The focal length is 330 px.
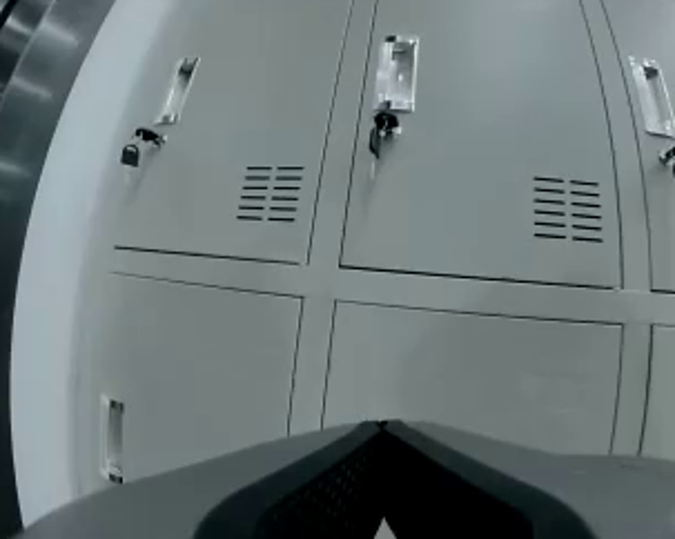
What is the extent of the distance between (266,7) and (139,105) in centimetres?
22.2

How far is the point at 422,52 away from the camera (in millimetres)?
322

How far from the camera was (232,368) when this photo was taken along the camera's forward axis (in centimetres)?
31.6

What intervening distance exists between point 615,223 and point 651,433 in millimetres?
195

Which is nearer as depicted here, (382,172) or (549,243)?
(549,243)

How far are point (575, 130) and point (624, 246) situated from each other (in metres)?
0.123

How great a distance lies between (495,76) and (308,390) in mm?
364

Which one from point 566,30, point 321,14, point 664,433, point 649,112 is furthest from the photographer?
point 321,14

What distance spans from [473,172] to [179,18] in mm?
508

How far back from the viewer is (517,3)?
304mm

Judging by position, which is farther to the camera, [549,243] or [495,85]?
[495,85]

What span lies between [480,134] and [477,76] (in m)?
0.072

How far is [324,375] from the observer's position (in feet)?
0.960

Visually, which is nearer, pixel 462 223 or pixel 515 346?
pixel 515 346

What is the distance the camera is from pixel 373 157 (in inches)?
12.42

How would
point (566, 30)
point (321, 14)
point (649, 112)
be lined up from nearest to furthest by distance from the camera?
point (649, 112), point (566, 30), point (321, 14)

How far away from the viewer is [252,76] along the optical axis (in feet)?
1.222

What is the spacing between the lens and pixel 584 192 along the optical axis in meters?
0.257

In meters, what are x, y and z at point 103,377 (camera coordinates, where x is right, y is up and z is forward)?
(-0.282, -0.128, 0.357)

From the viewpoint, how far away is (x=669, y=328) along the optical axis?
21.6 centimetres

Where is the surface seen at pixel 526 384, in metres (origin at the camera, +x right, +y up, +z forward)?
(0.157, -0.097, 0.246)

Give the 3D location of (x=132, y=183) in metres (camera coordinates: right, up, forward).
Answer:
(-0.261, 0.107, 0.391)

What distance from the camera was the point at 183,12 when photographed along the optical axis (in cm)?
43.8
